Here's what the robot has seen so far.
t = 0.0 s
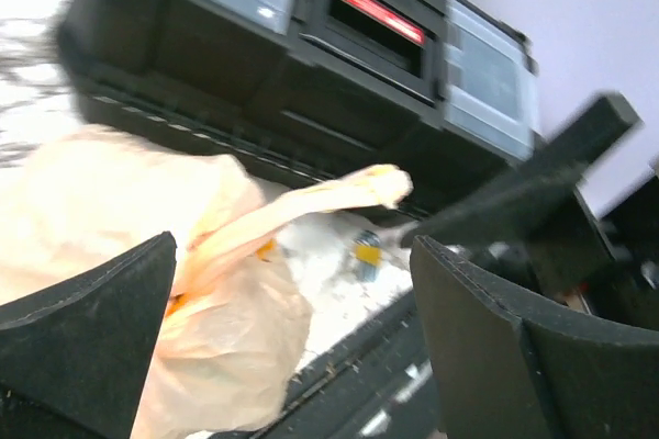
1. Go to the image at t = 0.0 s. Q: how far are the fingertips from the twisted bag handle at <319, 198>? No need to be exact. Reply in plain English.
roughly 5 cm
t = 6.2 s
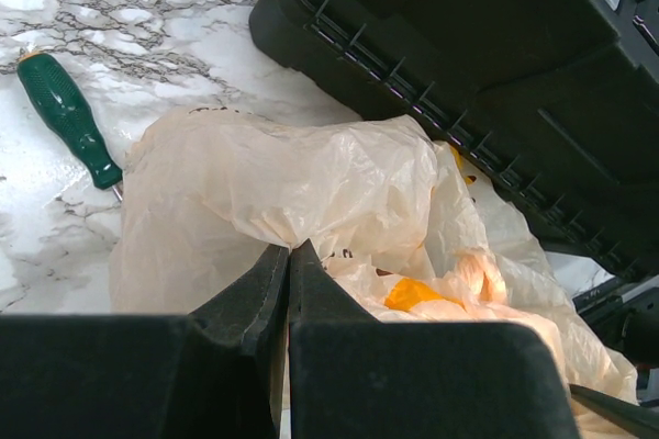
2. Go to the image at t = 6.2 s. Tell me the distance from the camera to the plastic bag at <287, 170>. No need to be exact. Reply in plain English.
It's about 15 cm away.
